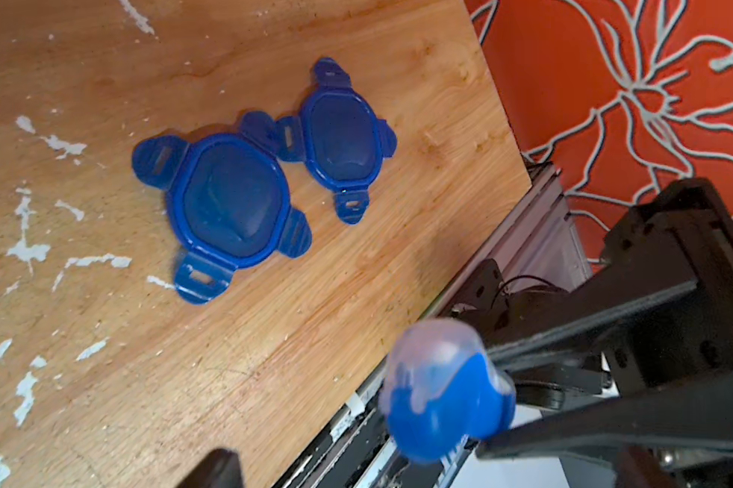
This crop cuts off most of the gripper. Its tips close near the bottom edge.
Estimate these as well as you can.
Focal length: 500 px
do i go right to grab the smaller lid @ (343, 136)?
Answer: no
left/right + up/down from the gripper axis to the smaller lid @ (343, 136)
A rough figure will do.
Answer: Left: 7 centimeters and down: 7 centimeters.
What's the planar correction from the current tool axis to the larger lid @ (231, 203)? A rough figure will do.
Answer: Left: 13 centimeters and down: 7 centimeters.
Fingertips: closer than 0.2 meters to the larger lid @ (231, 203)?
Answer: no
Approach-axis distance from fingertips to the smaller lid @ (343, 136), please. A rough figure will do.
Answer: 33 centimeters.
